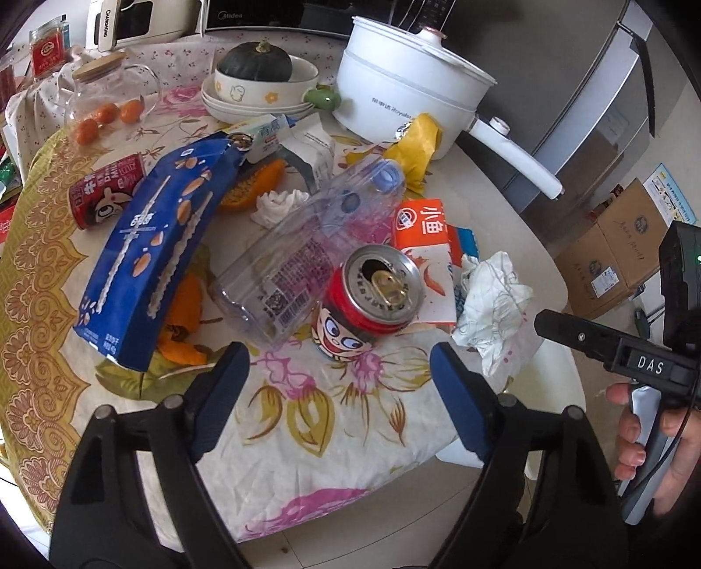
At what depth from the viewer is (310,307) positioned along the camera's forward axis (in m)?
0.168

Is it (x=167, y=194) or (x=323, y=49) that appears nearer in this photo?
(x=167, y=194)

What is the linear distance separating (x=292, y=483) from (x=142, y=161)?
289 millimetres

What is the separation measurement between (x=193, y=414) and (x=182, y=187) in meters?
0.152

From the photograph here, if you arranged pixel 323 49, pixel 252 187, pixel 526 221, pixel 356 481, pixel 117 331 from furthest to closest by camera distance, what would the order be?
pixel 526 221 → pixel 323 49 → pixel 252 187 → pixel 356 481 → pixel 117 331

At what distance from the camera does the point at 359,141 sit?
361 mm

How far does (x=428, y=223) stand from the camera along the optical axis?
0.228 m

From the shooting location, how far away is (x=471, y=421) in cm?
7.0

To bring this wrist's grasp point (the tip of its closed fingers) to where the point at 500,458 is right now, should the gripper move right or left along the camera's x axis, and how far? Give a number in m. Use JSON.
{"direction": "right", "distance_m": 0.042}

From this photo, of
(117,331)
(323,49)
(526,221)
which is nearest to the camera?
(117,331)

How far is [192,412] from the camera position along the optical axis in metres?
0.065

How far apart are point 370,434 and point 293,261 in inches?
5.26

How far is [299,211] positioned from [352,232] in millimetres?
43

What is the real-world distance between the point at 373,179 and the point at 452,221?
0.142 metres

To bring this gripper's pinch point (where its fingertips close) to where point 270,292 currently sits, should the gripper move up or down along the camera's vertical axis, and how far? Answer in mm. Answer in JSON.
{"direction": "up", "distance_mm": 25}

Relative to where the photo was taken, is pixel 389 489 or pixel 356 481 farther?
pixel 389 489

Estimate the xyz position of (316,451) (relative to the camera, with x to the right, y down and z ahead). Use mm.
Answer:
(-16, 120, 155)

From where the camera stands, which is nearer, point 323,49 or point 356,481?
point 356,481

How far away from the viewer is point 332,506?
13.9 centimetres

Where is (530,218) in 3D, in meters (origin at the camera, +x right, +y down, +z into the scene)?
(0.485, -0.146, 0.546)

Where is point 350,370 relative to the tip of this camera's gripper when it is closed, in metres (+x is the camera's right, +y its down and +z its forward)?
(0.009, 0.037, 0.063)

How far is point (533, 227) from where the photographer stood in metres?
0.626

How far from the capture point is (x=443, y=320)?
7.12 inches

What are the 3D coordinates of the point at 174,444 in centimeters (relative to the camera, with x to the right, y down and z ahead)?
(-4.5, 4.6, 5.2)

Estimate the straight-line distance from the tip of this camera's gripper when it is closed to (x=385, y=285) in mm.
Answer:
40

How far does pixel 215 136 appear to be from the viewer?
0.216m

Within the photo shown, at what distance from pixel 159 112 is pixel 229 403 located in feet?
1.438
